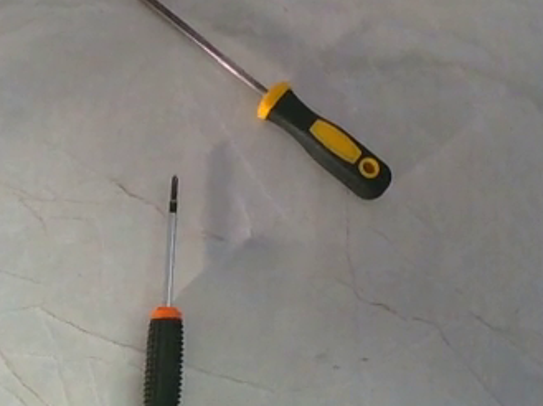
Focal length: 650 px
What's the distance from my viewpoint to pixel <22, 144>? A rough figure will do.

It's roughly 24 cm from the lens.

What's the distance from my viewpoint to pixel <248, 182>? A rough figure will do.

It's roughly 26 cm from the lens.

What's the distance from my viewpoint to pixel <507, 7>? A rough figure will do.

It's roughly 31 cm from the lens.

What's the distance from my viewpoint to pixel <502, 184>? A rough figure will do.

It's roughly 28 cm from the lens.

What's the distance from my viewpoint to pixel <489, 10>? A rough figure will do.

It's roughly 31 cm from the lens.

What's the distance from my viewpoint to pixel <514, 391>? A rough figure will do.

It's roughly 26 cm from the lens.

